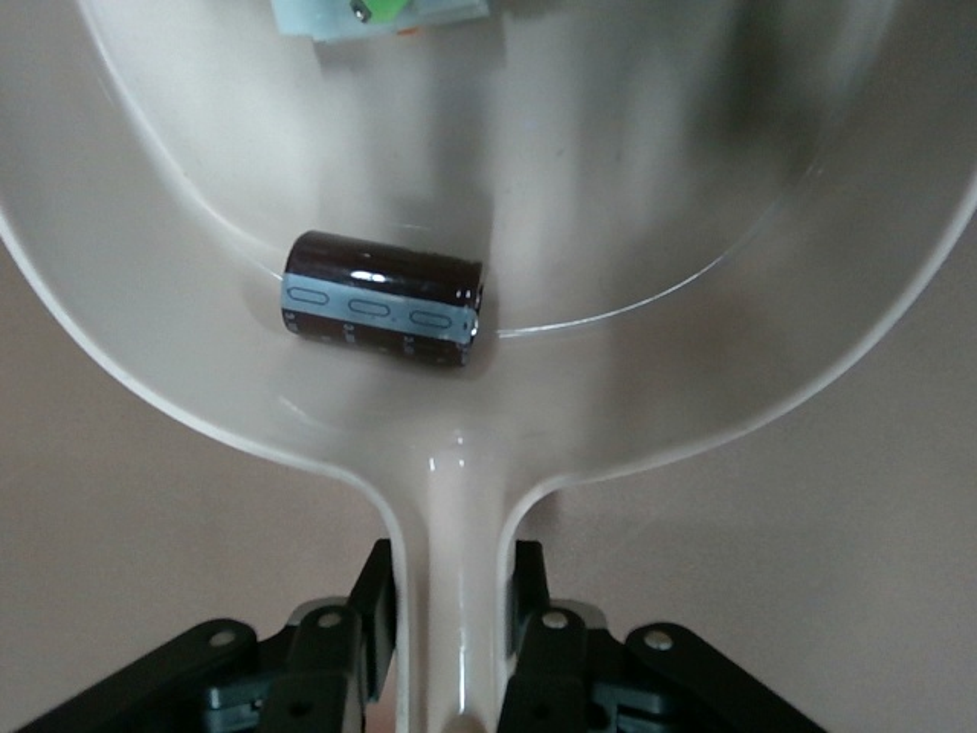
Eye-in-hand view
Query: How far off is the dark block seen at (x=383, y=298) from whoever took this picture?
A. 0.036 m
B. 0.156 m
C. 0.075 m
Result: B
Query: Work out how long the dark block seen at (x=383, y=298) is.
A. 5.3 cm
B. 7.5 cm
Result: A
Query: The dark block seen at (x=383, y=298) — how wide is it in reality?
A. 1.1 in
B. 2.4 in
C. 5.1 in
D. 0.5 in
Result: A
